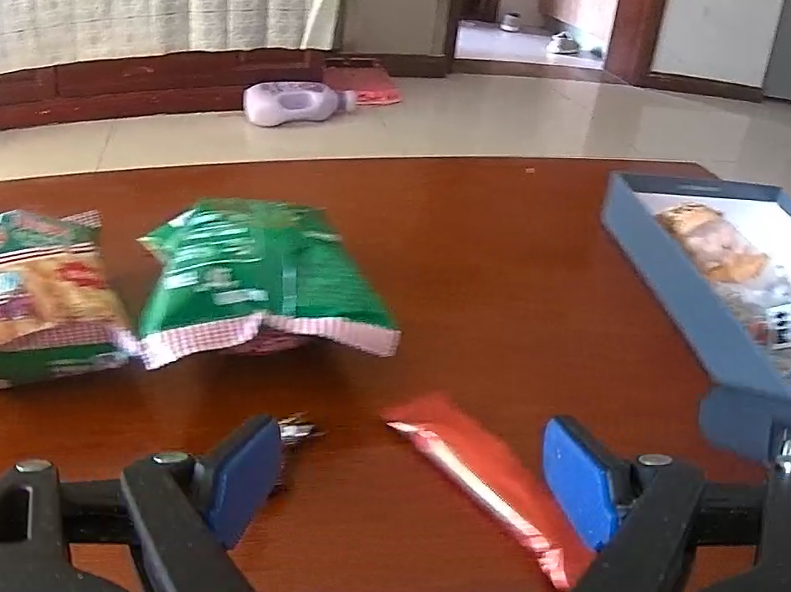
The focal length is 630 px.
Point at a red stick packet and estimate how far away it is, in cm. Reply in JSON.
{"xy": [483, 486], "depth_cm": 23.8}
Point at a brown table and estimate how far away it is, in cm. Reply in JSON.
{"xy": [483, 227], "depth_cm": 43.3}
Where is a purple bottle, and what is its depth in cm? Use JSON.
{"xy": [290, 103], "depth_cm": 171.6}
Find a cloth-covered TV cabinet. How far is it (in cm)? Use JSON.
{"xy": [140, 1], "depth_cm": 152.8}
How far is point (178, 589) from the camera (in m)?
0.065
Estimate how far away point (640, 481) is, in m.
0.101
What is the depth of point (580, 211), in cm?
47.3
